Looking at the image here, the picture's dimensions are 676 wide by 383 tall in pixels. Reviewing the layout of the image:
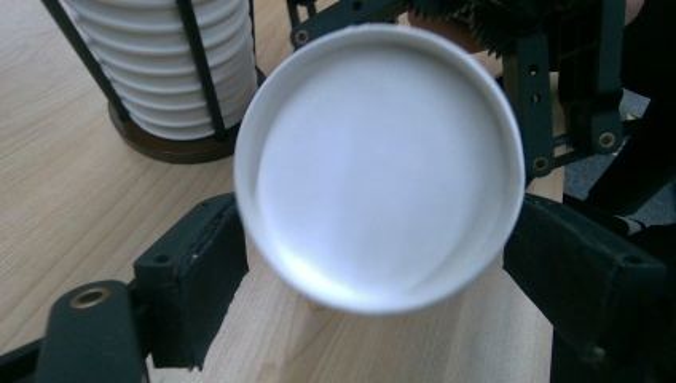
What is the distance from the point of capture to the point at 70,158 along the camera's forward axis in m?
0.210

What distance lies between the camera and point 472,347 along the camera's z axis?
178 mm

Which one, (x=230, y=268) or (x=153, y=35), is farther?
(x=153, y=35)

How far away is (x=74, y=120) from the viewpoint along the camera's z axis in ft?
0.743

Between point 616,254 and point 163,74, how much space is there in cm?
19.0

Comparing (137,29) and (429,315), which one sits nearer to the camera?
(137,29)

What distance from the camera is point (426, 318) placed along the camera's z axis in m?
0.184

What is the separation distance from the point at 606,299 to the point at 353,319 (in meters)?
0.134

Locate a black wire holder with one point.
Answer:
[176, 147]

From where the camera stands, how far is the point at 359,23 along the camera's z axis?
0.405ft

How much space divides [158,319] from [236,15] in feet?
0.523

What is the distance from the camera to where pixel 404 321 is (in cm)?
18.2

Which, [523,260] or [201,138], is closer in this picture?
[523,260]

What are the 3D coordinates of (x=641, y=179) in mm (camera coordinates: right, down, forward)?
(357, -13, 400)

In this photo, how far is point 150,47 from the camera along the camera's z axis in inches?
6.35

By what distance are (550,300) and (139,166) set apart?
0.223 metres

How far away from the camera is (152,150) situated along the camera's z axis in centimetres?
21.1

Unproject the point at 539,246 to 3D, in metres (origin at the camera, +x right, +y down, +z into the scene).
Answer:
(0.045, 0.012, 0.076)
